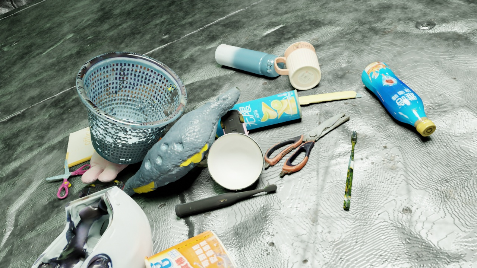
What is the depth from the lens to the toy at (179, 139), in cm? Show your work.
Edges: (235, 88), (130, 195)
Actual size across the view ≈ 32.1 cm
Apparent size = √((235 - 130)² + (195 - 88)²) = 150 px
Focal length ≈ 340 px
Depth = focal length × actual size / apparent size = 340 × 32.1 / 150 = 72.8 cm
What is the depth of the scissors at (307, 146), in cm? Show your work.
Edges: (264, 159), (349, 119)
Actual size across the view ≈ 20.4 cm
Apparent size = √((349 - 264)² + (159 - 119)²) = 94 px
Depth = focal length × actual size / apparent size = 340 × 20.4 / 94 = 73.8 cm
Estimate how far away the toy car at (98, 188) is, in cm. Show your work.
Edges: (79, 193), (124, 183)
Actual size across the view ≈ 10.7 cm
Apparent size = √((124 - 79)² + (193 - 183)²) = 46 px
Depth = focal length × actual size / apparent size = 340 × 10.7 / 46 = 79.1 cm
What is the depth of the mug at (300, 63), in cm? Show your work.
Edges: (299, 41), (299, 90)
Actual size across the view ≈ 12.6 cm
Apparent size = 90 - 41 = 49 px
Depth = focal length × actual size / apparent size = 340 × 12.6 / 49 = 87.4 cm
